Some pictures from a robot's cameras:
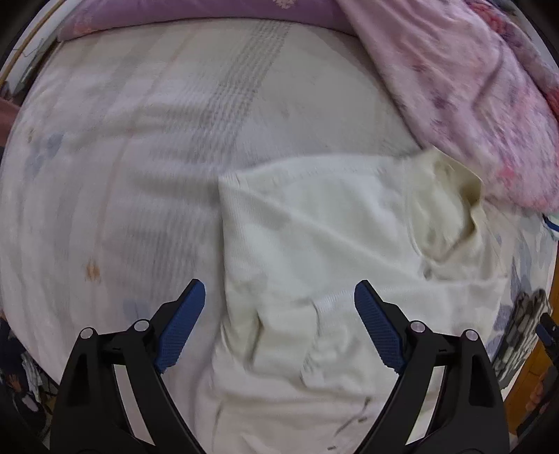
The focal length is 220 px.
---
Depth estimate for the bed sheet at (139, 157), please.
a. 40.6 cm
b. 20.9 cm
b.

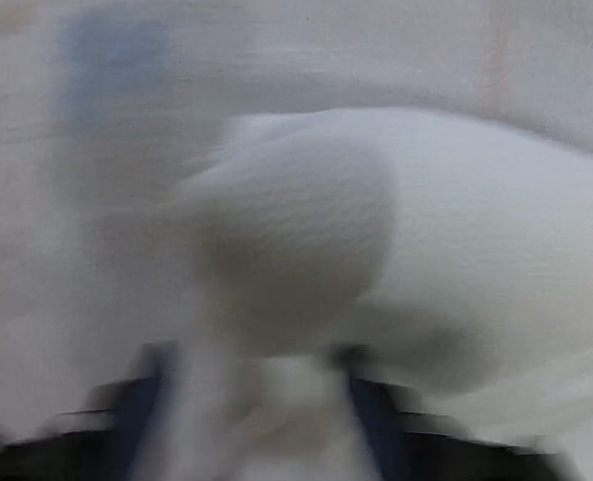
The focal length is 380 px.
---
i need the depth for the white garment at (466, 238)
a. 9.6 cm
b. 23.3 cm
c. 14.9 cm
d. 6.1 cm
c.

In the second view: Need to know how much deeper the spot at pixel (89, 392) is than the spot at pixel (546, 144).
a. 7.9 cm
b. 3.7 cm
a.

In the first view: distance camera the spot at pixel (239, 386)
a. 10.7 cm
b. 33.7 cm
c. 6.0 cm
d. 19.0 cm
d.

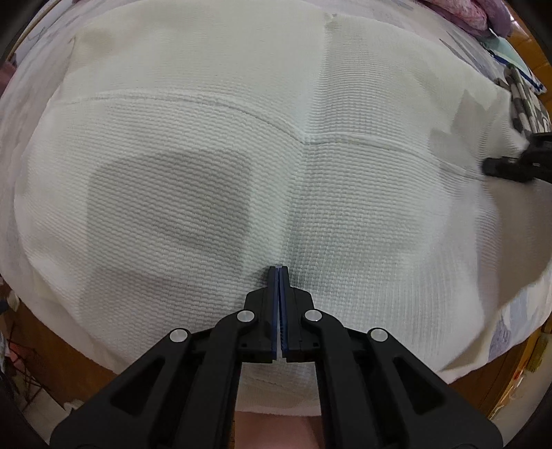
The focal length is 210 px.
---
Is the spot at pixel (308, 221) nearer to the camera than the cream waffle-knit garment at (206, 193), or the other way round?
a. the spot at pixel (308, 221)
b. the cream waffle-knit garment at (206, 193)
b.

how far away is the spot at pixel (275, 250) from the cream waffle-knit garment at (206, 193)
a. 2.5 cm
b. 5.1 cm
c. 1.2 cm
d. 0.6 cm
b.

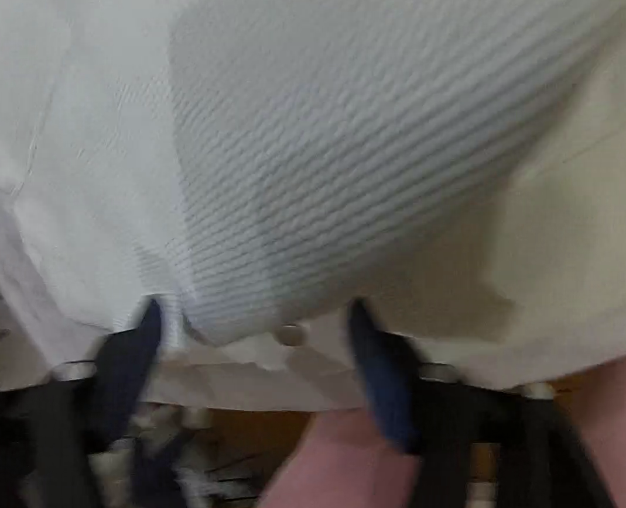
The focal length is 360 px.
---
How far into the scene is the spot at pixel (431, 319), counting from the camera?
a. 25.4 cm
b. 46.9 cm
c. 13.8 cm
c.

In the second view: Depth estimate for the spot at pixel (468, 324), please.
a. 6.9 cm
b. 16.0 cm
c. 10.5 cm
b.

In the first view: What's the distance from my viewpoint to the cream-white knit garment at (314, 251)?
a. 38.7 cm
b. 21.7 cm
b.

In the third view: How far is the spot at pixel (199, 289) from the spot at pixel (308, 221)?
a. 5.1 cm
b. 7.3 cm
b.

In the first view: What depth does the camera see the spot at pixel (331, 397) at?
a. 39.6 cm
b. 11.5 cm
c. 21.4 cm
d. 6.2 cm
c.

